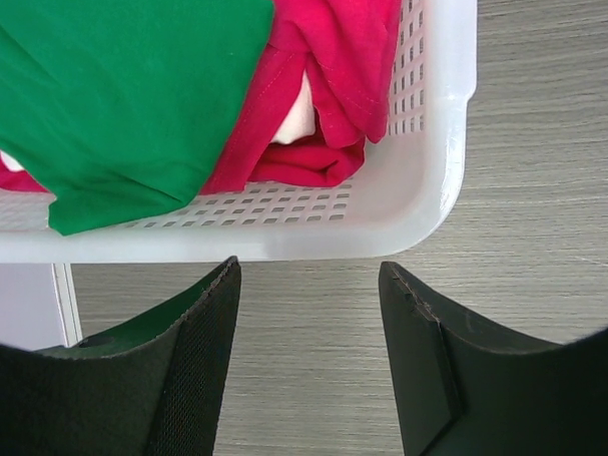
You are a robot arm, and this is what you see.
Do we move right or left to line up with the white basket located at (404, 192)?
Right.

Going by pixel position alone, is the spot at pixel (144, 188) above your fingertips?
Yes.

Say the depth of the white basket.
16.8 cm.

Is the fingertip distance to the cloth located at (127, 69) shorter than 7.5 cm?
No.

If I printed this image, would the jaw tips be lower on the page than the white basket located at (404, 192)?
Yes.

